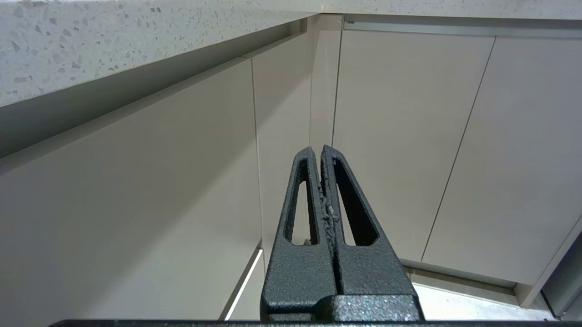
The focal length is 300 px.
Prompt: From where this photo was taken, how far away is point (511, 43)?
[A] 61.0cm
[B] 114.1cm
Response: [A] 61.0cm

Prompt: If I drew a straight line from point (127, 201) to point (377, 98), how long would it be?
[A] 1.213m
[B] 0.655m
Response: [B] 0.655m

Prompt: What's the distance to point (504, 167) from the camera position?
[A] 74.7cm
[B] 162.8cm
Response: [A] 74.7cm

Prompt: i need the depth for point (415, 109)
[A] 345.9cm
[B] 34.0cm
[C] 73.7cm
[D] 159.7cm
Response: [C] 73.7cm

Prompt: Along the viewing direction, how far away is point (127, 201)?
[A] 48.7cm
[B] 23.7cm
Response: [B] 23.7cm

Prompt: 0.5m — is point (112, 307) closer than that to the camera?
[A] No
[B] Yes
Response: [B] Yes

